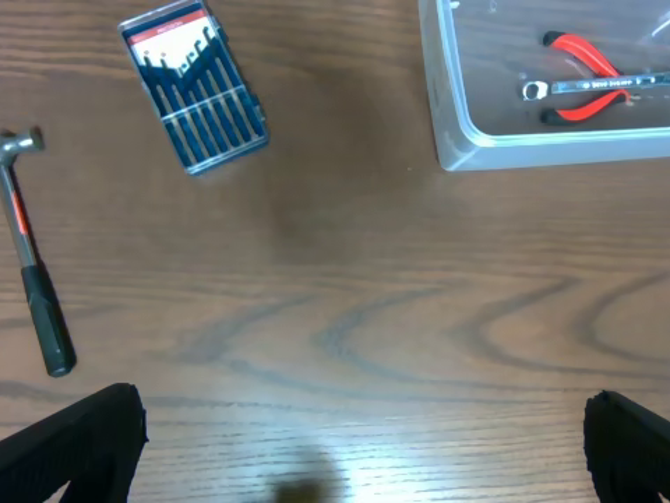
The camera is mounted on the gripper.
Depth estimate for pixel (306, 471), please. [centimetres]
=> The camera is 33.6 cm from pixel (306, 471).
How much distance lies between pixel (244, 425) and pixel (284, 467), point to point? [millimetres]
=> About 42 mm, straight-line.
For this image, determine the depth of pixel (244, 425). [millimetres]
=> Looks like 338 mm.
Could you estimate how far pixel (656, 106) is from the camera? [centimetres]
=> 38.4 cm or so.
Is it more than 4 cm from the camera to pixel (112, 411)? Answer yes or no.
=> yes
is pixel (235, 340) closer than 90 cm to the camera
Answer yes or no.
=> yes
